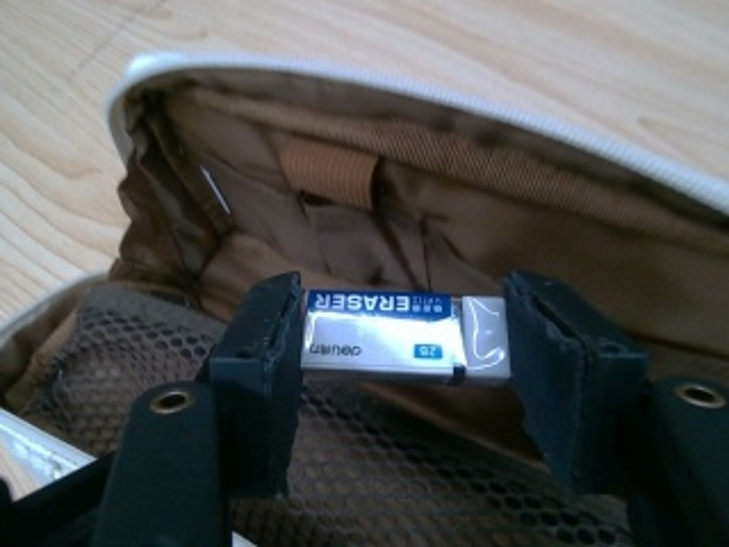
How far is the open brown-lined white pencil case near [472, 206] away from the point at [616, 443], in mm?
Looks like 61 millimetres.
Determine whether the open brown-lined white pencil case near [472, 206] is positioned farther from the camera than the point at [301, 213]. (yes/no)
No.
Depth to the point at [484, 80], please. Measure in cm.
It's 23.3 centimetres away.
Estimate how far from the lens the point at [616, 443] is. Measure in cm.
Roughly 7.2 centimetres.
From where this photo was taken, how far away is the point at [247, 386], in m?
Approximately 0.069 metres.
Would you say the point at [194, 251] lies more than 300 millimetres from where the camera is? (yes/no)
No.
